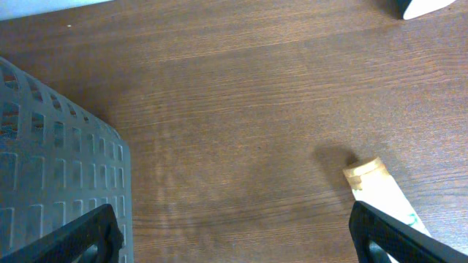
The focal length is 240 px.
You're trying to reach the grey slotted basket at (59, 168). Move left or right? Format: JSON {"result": "left"}
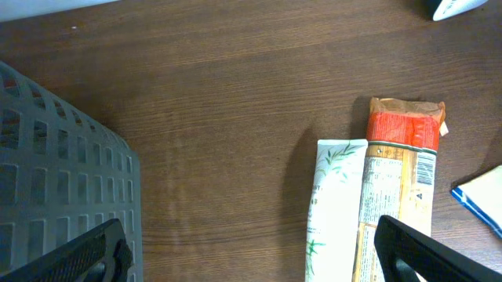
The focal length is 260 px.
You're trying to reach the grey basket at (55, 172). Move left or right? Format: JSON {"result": "left"}
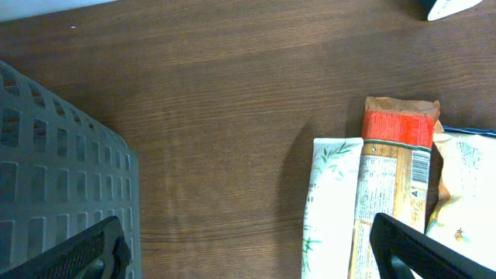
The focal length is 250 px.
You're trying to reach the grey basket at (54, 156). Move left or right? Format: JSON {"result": "left"}
